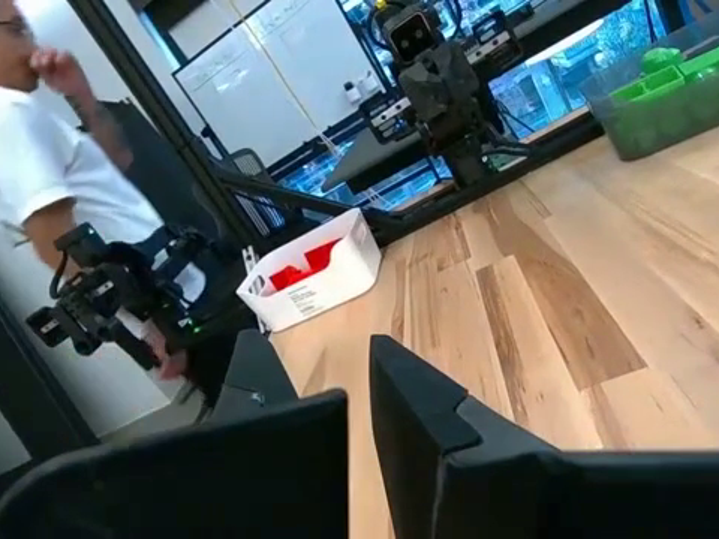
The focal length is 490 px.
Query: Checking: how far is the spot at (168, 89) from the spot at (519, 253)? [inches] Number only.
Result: 130.8
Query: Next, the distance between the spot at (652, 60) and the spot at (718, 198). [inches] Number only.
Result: 9.2
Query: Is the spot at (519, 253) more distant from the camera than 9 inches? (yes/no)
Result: yes
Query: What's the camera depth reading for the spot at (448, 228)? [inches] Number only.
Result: 27.5
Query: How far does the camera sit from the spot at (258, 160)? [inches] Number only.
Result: 114.1
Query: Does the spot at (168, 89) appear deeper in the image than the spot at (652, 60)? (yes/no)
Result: yes
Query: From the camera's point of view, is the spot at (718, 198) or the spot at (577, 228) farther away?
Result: spot at (577, 228)
